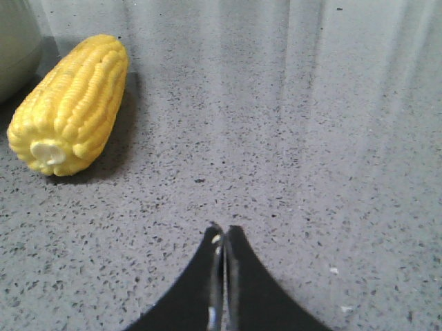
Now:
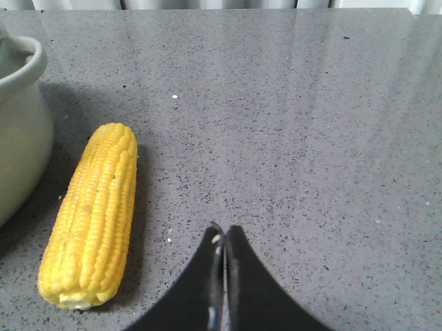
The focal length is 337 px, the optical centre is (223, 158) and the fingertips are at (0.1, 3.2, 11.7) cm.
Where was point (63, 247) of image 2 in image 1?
[39, 94]
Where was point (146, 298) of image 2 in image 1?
[129, 173]
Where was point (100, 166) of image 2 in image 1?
[87, 52]
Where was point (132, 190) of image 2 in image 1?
[119, 83]
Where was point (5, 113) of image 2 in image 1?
out of view
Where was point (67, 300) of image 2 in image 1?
[39, 145]
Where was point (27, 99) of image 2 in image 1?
out of view
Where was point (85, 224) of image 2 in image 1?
[66, 82]
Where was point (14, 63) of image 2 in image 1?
out of view
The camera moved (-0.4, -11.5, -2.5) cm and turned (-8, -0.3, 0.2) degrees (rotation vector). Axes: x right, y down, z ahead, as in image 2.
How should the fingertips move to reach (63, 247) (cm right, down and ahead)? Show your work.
In image 1: (39, 94)
Lens distortion: small
With the camera's turn undone = (39, 94) rotated by (8, 0.3, -0.2) degrees = (34, 45)
Parallax in y = 45 - 247 = -202 px
Pixels from centre = 45 - 158 = -113 px
Depth = (focal length * move down - pixels from centre * move ahead) / parallax = (337 * (-11.5) - (-113) * (-2.5)) / (-202) = (-3875.5 - 282.5) / (-202) = -4158 / (-202) = 20.6 cm
Right of the camera = (x - centre x) * depth / focal length = (63 - 223) * 20.6 / 337 = -9.8 cm
Down from the camera = (y - centre y) * depth / focal length = (247 - 158) * 20.6 / 337 = 5.4 cm
Offset = (right, down, depth) - fingertips = (-9.8, 5.4, 20.6) - (0.1, 3.2, 11.7) = (-9.9, 2.2, 8.9) cm
Between the fingers? no
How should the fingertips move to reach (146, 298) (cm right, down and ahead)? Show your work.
In image 1: (129, 173)
Lens distortion: small
With the camera's turn undone = (129, 173) rotated by (8, 0.3, -0.2) degrees = (131, 126)
Parallax in y = 126 - 298 = -172 px
Pixels from centre = 126 - 158 = -32 px
Depth = (focal length * move down - pixels from centre * move ahead) / parallax = (337 * (-11.5) - (-32) * (-2.5)) / (-172) = (-3875.5 - 80) / (-172) = -3955.5 / (-172) = 23.0 cm
Right of the camera = (x - centre x) * depth / focal length = (146 - 223) * 23.0 / 337 = -5.3 cm
Down from the camera = (y - centre y) * depth / focal length = (298 - 158) * 23.0 / 337 = 9.6 cm
Offset = (right, down, depth) - fingertips = (-5.3, 9.6, 23.0) - (0.1, 3.2, 11.7) = (-5.4, 6.4, 11.3) cm
Between the fingers? no
